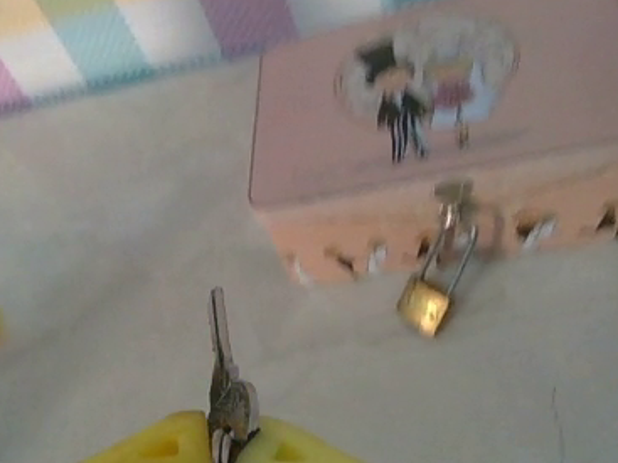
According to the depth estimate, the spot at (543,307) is 42 cm from the camera.
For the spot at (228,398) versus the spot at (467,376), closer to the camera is the spot at (228,398).
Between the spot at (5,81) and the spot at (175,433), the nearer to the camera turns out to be the spot at (175,433).
